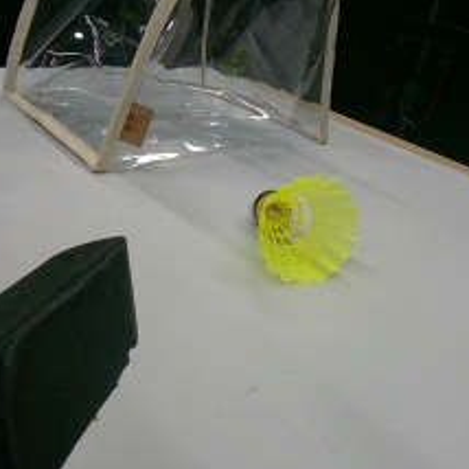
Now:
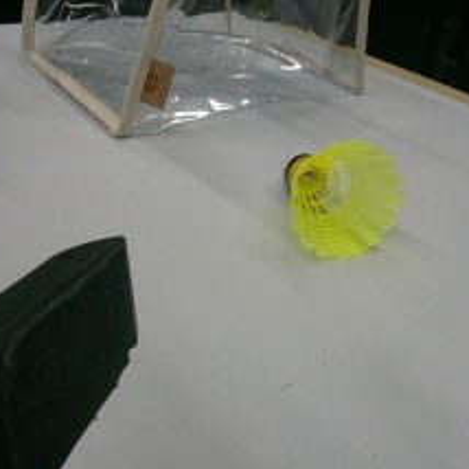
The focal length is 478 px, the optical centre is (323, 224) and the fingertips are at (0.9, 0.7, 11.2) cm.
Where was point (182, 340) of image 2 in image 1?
[154, 351]
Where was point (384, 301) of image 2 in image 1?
[343, 321]
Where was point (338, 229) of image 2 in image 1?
[301, 257]
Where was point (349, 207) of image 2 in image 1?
[311, 238]
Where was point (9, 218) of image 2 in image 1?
out of view
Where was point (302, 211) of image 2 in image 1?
[268, 241]
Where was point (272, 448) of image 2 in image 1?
[239, 446]
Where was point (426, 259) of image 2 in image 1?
[382, 286]
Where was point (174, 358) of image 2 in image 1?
[145, 365]
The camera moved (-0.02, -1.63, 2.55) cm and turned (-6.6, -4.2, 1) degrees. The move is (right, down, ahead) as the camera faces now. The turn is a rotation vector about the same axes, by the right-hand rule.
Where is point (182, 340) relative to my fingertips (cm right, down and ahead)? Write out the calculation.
Match in image 1: (154, 351)
Lens distortion: small
Without the rotation = (154, 351) rotated by (6.6, 4.2, -1) degrees = (198, 294)
Parallax in y = 294 - 340 = -46 px
Pixels from centre = 294 - 224 = 70 px
Depth = (focal length * move down - pixels from centre * move ahead) / parallax = (478 * (-1.63) - 70 * 2.55) / (-46) = (-779.14 - 178.5) / (-46) = -957.64 / (-46) = 20.8 cm
Right of the camera = (x - centre x) * depth / focal length = (182 - 323) * 20.8 / 478 = -6.1 cm
Down from the camera = (y - centre y) * depth / focal length = (340 - 224) * 20.8 / 478 = 5.0 cm
Offset = (right, down, depth) - fingertips = (-6.1, 5.0, 20.8) - (0.9, 0.7, 11.2) = (-7.0, 4.3, 9.6) cm
Is that point where the fingertips would close? no
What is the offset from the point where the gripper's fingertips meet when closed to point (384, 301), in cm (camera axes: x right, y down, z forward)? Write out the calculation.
Match in image 1: (343, 321)
Lens distortion: small
Without the rotation = (343, 321) rotated by (6.6, 4.2, -1) degrees = (379, 264)
Parallax in y = 264 - 301 = -37 px
Pixels from centre = 264 - 224 = 40 px
Depth = (focal length * move down - pixels from centre * move ahead) / parallax = (478 * (-1.63) - 40 * 2.55) / (-37) = (-779.14 - 102) / (-37) = -881.14 / (-37) = 23.8 cm
Right of the camera = (x - centre x) * depth / focal length = (384 - 323) * 23.8 / 478 = 3.0 cm
Down from the camera = (y - centre y) * depth / focal length = (301 - 224) * 23.8 / 478 = 3.8 cm
Offset = (right, down, depth) - fingertips = (3.0, 3.8, 23.8) - (0.9, 0.7, 11.2) = (2.1, 3.1, 12.6) cm
Is that point where the fingertips would close? no
